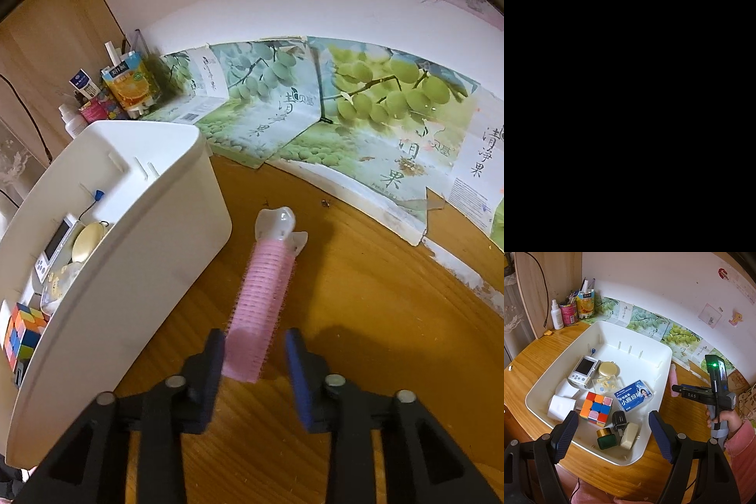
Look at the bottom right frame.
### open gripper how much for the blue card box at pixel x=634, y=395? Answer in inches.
2.1 inches.

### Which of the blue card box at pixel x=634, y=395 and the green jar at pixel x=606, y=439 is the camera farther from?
The blue card box.

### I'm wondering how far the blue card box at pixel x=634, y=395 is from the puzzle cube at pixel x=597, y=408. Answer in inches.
3.7 inches.

